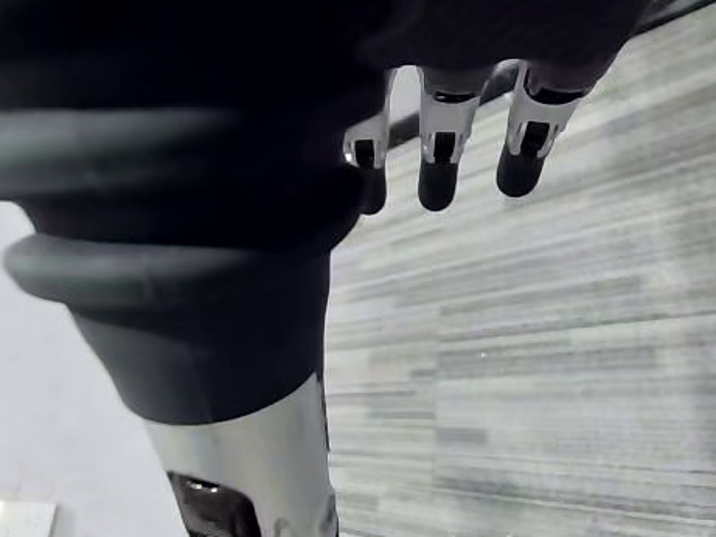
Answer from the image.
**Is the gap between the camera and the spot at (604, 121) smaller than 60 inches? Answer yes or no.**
yes

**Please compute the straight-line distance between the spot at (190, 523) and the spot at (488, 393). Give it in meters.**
roughly 0.675 meters

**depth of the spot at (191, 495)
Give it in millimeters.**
roughly 65 millimeters

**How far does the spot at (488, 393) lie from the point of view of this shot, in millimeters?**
roughly 689 millimeters

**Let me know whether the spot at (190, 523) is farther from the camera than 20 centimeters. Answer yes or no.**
no

